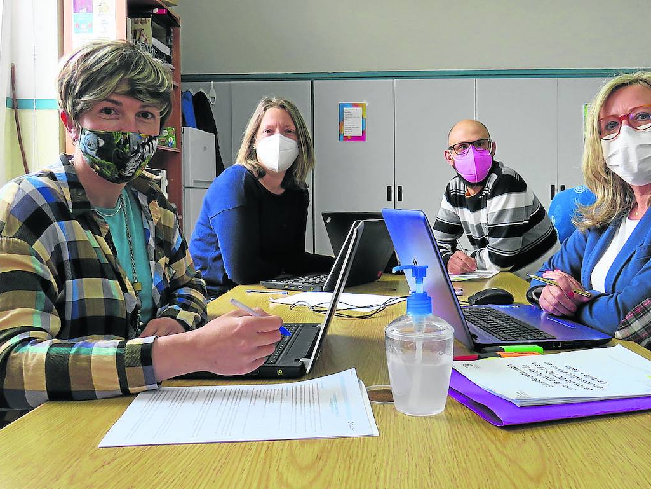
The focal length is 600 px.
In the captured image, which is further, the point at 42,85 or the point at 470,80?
the point at 470,80

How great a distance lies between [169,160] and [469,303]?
9.15ft

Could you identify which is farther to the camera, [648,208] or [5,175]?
[5,175]

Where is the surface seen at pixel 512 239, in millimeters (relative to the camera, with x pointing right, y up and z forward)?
(771, 21, 2441)

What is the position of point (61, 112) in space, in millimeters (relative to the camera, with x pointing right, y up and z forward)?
(-508, 253, 1186)

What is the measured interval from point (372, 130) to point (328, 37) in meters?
0.84

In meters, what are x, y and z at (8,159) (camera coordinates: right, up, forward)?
(-1.42, 0.38, 2.78)

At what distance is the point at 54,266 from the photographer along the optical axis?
1.00 metres

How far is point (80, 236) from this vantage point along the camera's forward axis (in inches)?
41.0

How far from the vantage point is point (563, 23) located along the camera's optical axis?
14.3 feet

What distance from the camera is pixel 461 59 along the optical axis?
4425 millimetres

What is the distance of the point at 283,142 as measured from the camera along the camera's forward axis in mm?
2373

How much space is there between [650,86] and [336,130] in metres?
2.97

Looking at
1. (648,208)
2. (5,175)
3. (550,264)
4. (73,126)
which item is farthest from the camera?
(5,175)

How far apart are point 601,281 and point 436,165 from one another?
9.32 feet

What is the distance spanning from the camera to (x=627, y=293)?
117cm

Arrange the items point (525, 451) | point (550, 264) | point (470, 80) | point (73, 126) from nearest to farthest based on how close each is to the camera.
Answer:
point (525, 451) < point (73, 126) < point (550, 264) < point (470, 80)

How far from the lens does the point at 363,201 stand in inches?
170

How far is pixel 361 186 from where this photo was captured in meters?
4.32

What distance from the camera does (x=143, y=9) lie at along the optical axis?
348cm

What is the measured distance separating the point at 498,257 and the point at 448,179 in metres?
1.93

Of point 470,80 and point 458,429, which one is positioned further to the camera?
point 470,80

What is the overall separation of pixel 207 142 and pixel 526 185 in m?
2.29
